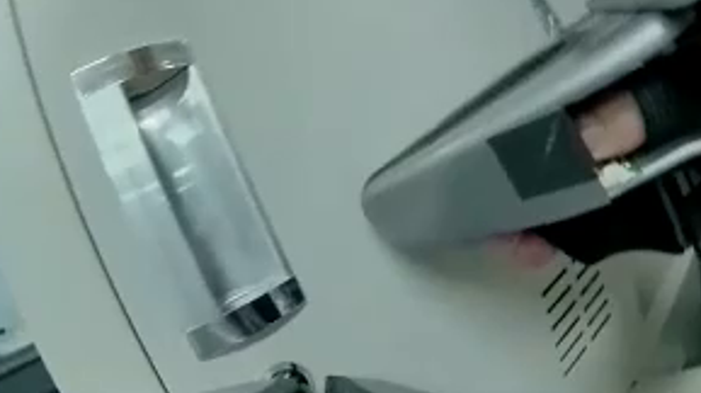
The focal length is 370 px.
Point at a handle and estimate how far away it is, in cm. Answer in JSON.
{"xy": [195, 190], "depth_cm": 11.8}
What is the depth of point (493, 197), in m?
0.091
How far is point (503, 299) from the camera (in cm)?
16.5
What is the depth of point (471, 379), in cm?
15.2
